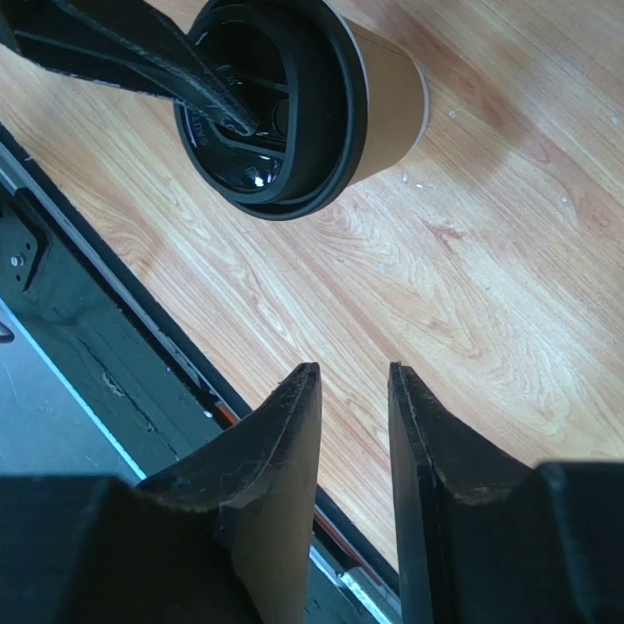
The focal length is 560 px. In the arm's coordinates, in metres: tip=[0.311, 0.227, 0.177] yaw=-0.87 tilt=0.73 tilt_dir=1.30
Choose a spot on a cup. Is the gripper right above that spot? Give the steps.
Cup: at (328, 83)
Going straight down, the gripper lands at: (502, 258)
Gap right in the image: about -0.040 m
Gap up in the image: about 0.078 m
Image right, in the arm's axes = (cos(yaw), sin(yaw)) = (cos(-0.87), sin(-0.87)) = (0.645, -0.764)
Image up, in the arm's axes = (-sin(yaw), cos(yaw)) = (0.764, 0.645)
Move = gap right * image right + gap up * image up = -0.040 * (0.645, -0.764) + 0.078 * (0.764, 0.645) = (0.034, 0.081) m
Goal = tip + move = (0.311, 0.227) + (0.034, 0.081) = (0.345, 0.308) m
Distance to move = sqrt(0.034^2 + 0.081^2) = 0.088 m
Lined up (within 0.02 m)? 0.088 >= 0.02, so no
